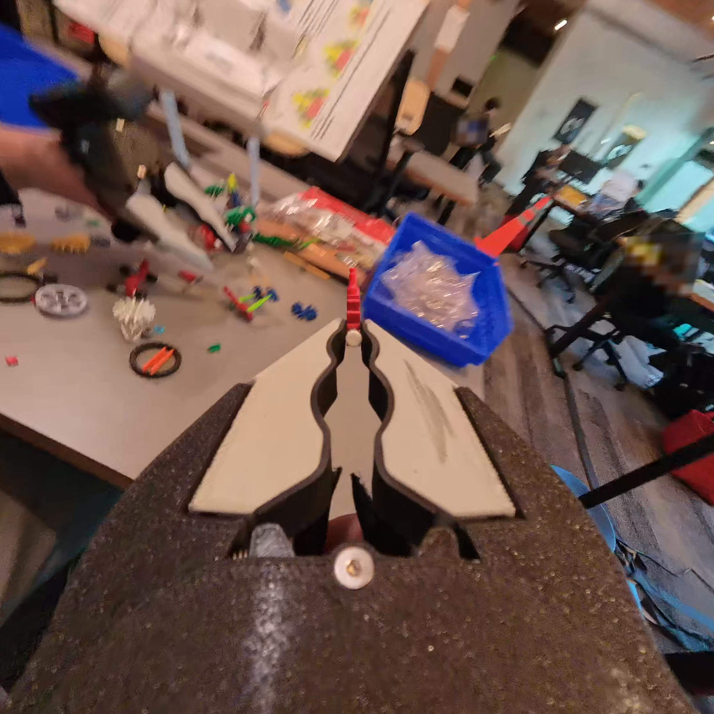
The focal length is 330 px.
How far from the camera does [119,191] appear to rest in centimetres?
31.5

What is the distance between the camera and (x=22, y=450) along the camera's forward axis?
30.9cm

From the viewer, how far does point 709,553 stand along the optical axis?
62.20 inches

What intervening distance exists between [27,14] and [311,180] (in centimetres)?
246.4

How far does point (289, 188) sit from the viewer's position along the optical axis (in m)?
0.779

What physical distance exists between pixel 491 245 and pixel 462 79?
3088 millimetres

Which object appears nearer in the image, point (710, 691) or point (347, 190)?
point (710, 691)

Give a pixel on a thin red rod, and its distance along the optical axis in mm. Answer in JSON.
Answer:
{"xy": [353, 301], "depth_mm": 138}

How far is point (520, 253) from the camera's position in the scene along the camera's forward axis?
4.247m

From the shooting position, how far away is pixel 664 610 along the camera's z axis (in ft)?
4.109

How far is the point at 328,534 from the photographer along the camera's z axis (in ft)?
0.924

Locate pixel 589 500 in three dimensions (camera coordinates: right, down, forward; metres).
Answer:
(0.894, 0.547, 1.262)

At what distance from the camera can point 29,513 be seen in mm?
298

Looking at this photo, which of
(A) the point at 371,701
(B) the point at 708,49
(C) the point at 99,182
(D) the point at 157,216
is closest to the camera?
(A) the point at 371,701

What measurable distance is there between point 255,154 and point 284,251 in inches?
5.85

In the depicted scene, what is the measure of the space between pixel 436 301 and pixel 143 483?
1.757 ft

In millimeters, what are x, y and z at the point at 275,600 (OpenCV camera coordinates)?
(-12, 35, 48)

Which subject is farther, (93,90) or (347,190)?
(347,190)
